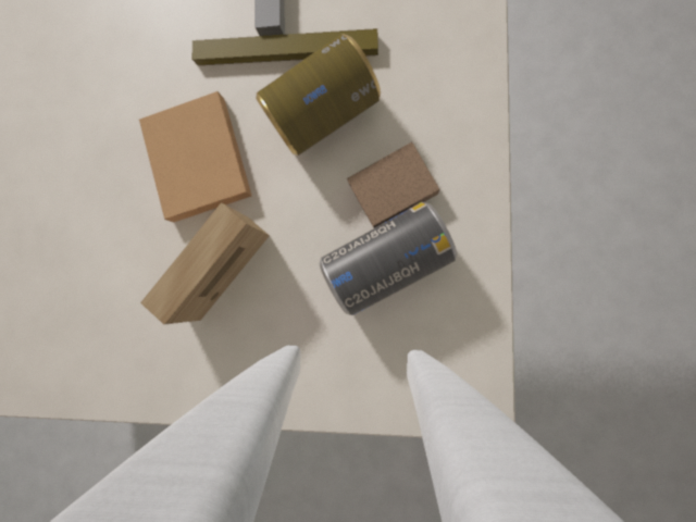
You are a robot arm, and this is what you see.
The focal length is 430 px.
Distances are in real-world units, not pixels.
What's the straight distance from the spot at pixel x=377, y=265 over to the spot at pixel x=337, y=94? 6.7 inches.
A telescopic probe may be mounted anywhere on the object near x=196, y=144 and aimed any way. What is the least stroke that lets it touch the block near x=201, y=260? 0.8 inches.
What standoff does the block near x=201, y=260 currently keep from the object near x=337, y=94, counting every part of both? 3.2 inches.
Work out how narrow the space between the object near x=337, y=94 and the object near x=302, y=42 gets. 0.4 inches.
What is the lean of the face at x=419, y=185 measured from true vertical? 90 deg.
